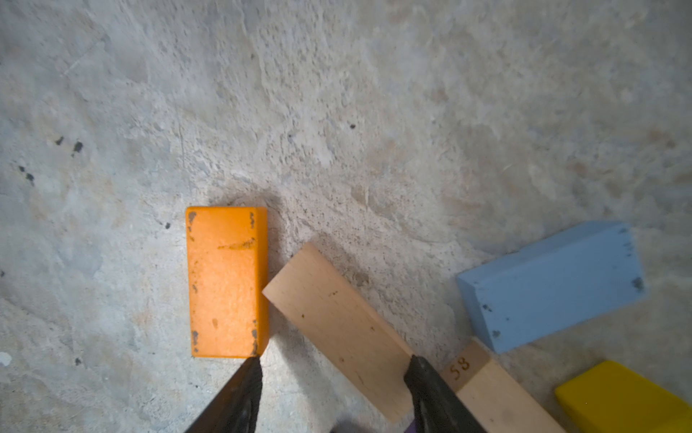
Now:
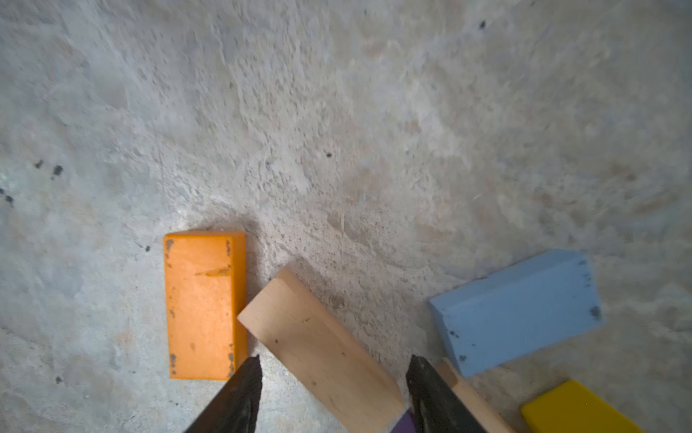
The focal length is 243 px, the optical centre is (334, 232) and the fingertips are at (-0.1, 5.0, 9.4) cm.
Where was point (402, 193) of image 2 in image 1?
[428, 165]
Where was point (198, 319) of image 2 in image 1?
[221, 294]
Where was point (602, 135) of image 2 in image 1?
[638, 100]
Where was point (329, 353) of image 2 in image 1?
[358, 328]
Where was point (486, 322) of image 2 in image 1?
[522, 295]
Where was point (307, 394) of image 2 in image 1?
[331, 374]
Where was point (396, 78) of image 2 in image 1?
[422, 45]
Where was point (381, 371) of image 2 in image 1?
[409, 350]
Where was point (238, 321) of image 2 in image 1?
[263, 295]
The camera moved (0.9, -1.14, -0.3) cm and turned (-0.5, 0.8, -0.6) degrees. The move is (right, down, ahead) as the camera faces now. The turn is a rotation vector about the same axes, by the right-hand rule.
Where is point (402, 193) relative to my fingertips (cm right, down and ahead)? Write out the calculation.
Same point in image 1: (428, 165)
Lens distortion: small
Without the rotation = (428, 165) rotated by (0.5, -0.8, 0.6) degrees = (425, 164)
Parallax in y = 164 − 193 = -29 px
Pixels from centre = 164 − 232 = -68 px
Depth = (focal length × move down − pixels from centre × move ahead) / parallax = (243 × (-1.14) − (-68) × (-0.3)) / (-29) = (-277.02 − 20.4) / (-29) = -297.42 / (-29) = 10.3 cm
Right of the camera = (x − centre x) × depth / focal length = (402 − 334) × 10.3 / 243 = 2.9 cm
Down from the camera = (y − centre y) × depth / focal length = (193 − 232) × 10.3 / 243 = -1.7 cm
Offset = (right, down, depth) − fingertips = (2.9, -1.7, 10.3) − (-0.1, 5.0, 9.4) = (3.0, -6.7, 0.9) cm
Between the fingers? no
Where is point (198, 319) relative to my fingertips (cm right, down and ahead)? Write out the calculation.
Same point in image 1: (221, 294)
Lens distortion: small
Without the rotation = (221, 294) rotated by (0.5, -0.8, 0.6) degrees = (216, 291)
Parallax in y = 291 − 319 = -28 px
Pixels from centre = 291 − 232 = 59 px
Depth = (focal length × move down − pixels from centre × move ahead) / parallax = (243 × (-1.14) − 59 × (-0.3)) / (-28) = (-277.02 − (-17.7)) / (-28) = -259.32 / (-28) = 9.3 cm
Right of the camera ≈ -5.2 cm
Down from the camera ≈ 3.1 cm
Offset = (right, down, depth) − fingertips = (-5.2, 3.1, 9.3) − (-0.1, 5.0, 9.4) = (-5.1, -1.9, -0.1) cm
Between the fingers? no
